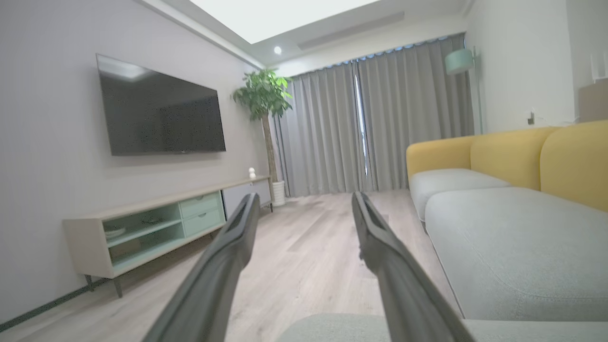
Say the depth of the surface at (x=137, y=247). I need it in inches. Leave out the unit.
66.9
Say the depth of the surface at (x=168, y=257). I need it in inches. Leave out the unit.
75.8
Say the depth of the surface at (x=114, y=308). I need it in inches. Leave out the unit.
49.0
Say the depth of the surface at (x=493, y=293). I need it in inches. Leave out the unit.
21.5
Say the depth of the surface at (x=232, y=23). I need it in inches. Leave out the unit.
105.6
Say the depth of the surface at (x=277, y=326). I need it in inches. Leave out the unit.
39.0
